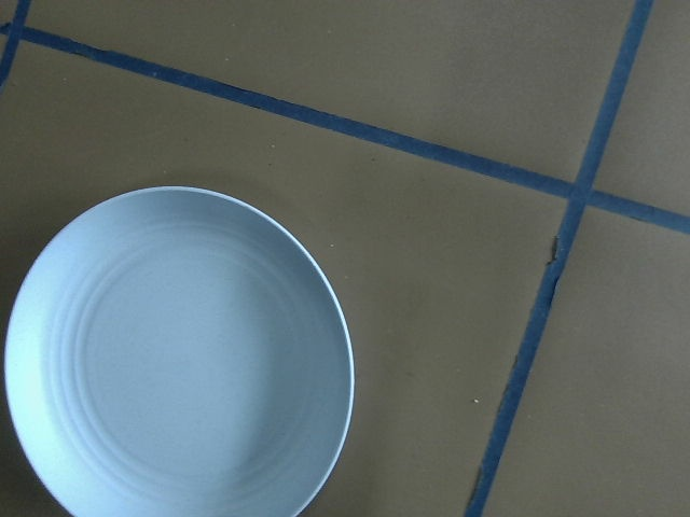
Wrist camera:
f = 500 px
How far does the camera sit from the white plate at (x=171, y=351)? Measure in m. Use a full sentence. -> The depth at the white plate at (x=171, y=351) is 0.325 meters.
